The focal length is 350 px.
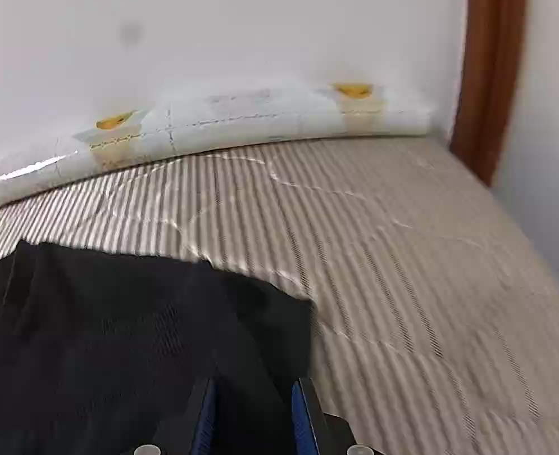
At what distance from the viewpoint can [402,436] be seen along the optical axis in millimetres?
141

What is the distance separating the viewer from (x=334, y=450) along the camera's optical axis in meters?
0.072

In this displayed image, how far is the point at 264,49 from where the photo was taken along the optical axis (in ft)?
1.045

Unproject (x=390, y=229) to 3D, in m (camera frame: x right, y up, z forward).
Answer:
(0.085, 0.001, 0.258)

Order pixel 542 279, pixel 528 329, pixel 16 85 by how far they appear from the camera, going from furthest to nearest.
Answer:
pixel 16 85 > pixel 542 279 > pixel 528 329

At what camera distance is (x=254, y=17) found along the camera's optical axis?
11.68 inches

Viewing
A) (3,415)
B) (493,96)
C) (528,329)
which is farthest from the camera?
(493,96)

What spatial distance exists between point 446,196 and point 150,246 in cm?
25.7

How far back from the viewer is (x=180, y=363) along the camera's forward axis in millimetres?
147

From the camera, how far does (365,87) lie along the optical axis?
0.353 metres

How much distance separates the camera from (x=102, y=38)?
0.891ft

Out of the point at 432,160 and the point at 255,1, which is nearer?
the point at 255,1

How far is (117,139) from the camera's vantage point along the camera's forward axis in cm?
29.7

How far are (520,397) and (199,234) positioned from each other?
0.803 ft

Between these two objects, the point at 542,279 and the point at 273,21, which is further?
the point at 273,21

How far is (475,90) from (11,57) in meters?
0.518

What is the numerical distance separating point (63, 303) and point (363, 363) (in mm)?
175

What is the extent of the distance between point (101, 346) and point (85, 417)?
0.125ft

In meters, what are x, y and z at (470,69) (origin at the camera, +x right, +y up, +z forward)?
(0.235, 0.208, 0.352)

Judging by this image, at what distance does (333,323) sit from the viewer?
0.194 m

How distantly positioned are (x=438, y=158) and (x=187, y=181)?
25.8 centimetres

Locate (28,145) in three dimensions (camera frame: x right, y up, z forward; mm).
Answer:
(-270, 106, 304)

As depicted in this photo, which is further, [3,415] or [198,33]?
[198,33]
